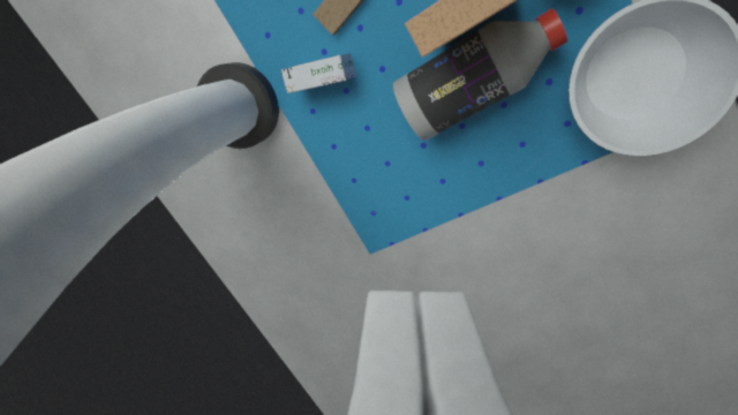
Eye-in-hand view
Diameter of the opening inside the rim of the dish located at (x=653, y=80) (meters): 0.112 metres
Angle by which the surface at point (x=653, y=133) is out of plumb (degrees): 23°
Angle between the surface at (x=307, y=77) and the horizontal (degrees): 0°
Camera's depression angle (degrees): 64°
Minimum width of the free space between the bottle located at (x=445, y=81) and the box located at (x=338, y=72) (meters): 0.044 metres
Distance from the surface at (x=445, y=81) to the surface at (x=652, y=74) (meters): 0.178 metres
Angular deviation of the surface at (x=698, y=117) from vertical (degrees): 20°
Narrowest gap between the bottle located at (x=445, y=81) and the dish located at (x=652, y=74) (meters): 0.013 metres
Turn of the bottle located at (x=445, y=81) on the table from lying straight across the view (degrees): 32°
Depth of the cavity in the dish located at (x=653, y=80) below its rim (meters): 0.043 metres
